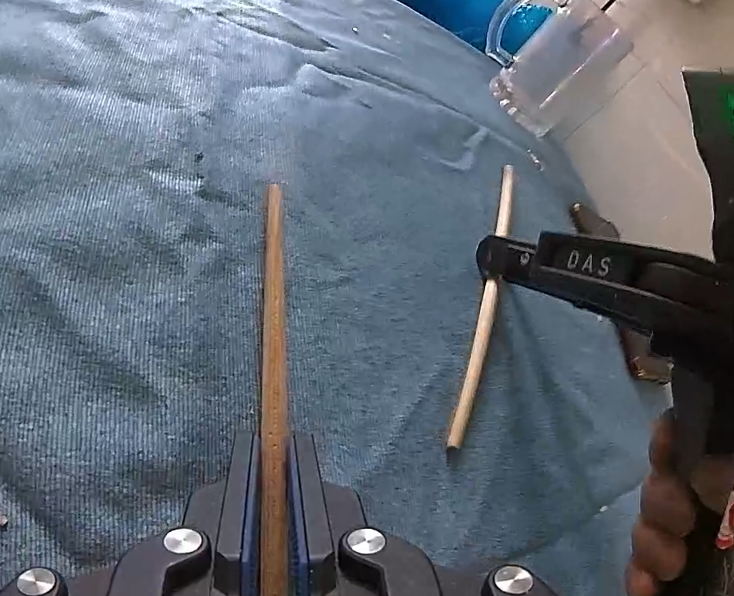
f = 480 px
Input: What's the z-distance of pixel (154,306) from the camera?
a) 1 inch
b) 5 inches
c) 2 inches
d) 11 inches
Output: b
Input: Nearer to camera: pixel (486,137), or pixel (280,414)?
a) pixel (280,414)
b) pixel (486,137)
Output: a
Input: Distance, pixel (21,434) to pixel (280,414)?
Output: 3 inches
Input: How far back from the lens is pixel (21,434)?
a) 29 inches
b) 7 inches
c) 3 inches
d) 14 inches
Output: c
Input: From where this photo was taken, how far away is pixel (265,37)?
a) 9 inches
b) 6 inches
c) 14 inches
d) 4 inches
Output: a
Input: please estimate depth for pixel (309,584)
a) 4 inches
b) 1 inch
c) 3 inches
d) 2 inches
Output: c
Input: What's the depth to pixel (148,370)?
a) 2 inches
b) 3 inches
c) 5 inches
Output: c
